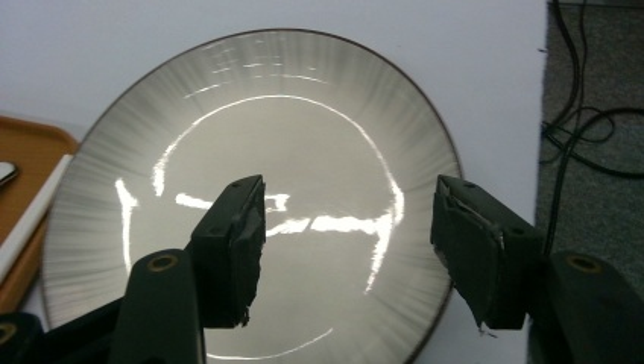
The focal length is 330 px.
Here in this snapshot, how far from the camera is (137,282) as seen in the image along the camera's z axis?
0.06 metres

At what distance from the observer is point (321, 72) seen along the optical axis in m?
0.17

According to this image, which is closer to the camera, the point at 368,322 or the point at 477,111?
the point at 368,322

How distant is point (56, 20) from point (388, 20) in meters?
0.26

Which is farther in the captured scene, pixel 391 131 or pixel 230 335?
pixel 391 131

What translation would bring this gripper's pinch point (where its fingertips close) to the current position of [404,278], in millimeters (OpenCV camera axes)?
(25, 32, 20)

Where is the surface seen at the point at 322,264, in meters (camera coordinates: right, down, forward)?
(0.001, 0.036, 0.143)

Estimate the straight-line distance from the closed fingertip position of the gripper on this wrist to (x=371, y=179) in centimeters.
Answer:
4.4

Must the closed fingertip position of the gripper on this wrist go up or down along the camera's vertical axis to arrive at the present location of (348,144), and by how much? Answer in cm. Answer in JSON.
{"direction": "up", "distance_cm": 2.4}

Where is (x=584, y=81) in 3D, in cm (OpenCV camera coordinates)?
(69.4, -26.5, 86.6)

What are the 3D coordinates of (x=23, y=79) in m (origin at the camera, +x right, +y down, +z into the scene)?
(-0.214, -0.073, 0.236)

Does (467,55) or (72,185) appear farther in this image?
(467,55)

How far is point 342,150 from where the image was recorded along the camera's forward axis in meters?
0.16

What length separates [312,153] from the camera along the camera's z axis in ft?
0.55

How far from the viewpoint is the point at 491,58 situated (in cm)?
18.1

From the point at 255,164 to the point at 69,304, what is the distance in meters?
0.10

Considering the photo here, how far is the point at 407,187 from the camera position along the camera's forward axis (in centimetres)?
14.6

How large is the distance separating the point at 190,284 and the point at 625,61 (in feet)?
3.96

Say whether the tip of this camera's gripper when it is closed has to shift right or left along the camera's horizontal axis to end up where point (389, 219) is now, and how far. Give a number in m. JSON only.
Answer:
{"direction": "right", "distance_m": 0.021}

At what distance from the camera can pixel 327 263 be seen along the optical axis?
0.14 meters

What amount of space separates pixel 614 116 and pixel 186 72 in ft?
3.40

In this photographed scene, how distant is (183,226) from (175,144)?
48 millimetres

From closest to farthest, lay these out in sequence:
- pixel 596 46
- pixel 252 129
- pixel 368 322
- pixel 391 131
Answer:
pixel 368 322 < pixel 391 131 < pixel 252 129 < pixel 596 46

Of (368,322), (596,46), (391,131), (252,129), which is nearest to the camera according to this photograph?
(368,322)

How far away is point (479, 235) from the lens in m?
0.07

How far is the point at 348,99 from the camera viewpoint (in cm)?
16.8

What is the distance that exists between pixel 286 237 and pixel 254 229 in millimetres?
70
